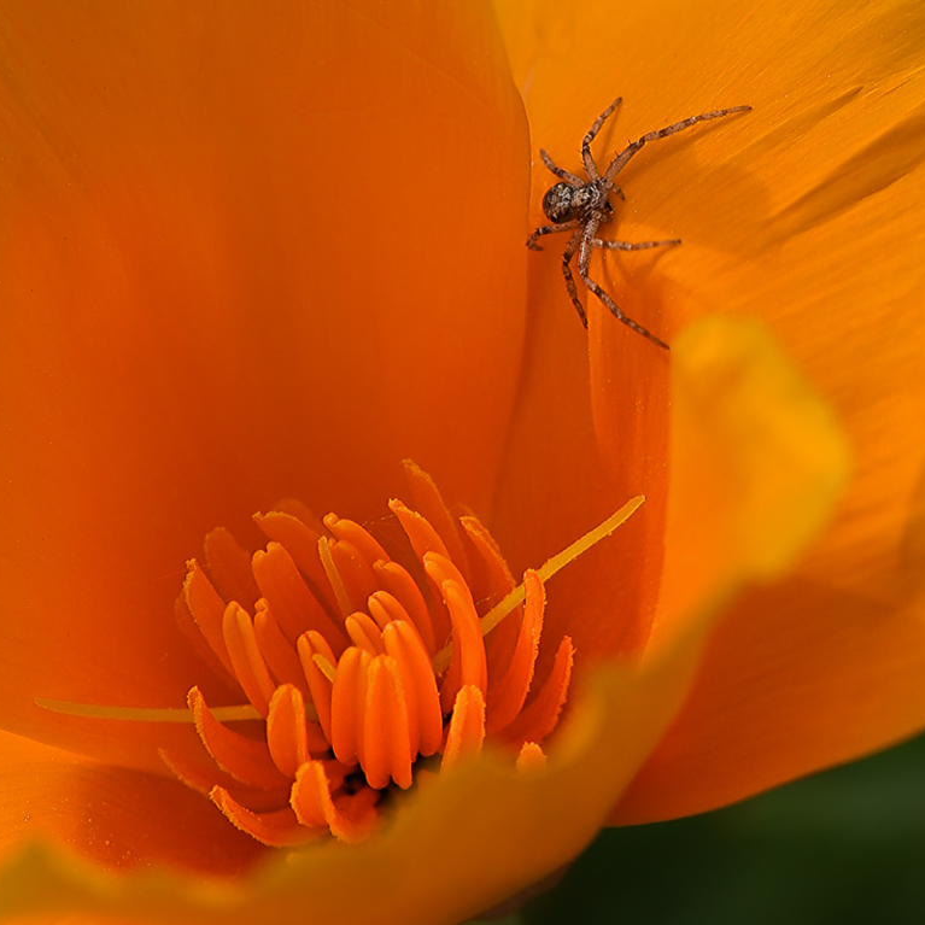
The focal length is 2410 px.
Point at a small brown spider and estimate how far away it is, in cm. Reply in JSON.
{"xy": [598, 211], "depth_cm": 11.5}
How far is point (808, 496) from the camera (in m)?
0.082
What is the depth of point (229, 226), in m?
0.117
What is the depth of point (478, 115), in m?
0.111
